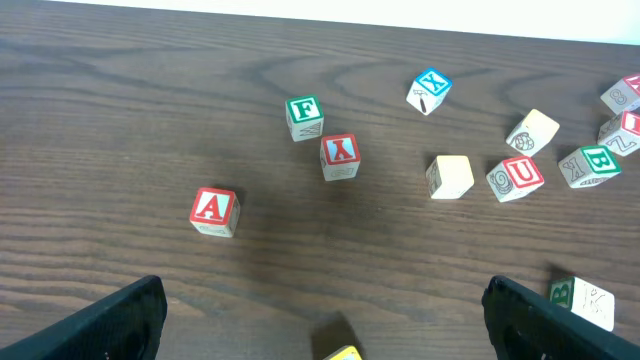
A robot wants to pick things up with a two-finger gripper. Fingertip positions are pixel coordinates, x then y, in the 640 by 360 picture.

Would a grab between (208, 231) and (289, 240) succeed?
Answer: No

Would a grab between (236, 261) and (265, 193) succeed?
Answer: No

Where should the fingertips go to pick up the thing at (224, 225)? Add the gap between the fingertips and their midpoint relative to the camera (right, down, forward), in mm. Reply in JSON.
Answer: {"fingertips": [[179, 216], [260, 218]], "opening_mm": 68, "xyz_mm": [-88, 32, 278]}

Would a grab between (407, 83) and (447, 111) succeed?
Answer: Yes

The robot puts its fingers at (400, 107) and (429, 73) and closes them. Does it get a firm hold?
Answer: Yes

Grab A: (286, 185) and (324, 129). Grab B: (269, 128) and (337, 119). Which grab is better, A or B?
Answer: B

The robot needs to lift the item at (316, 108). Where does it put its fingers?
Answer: [[278, 130], [329, 119]]

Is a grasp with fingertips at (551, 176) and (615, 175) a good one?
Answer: Yes

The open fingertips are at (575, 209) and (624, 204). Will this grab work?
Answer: No

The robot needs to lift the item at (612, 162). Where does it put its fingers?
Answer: [[561, 143], [585, 202]]

